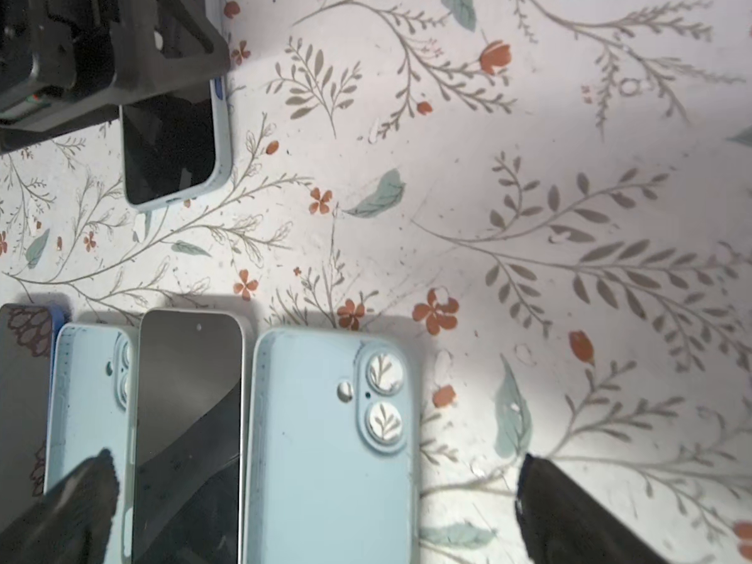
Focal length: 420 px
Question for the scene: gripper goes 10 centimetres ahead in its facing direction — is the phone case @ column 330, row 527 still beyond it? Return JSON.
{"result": false}

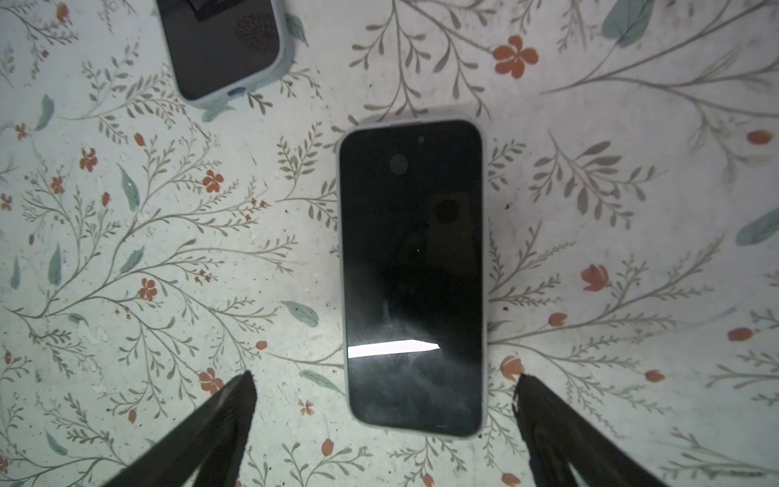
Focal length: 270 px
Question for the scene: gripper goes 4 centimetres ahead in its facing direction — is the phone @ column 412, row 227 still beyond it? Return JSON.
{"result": true}

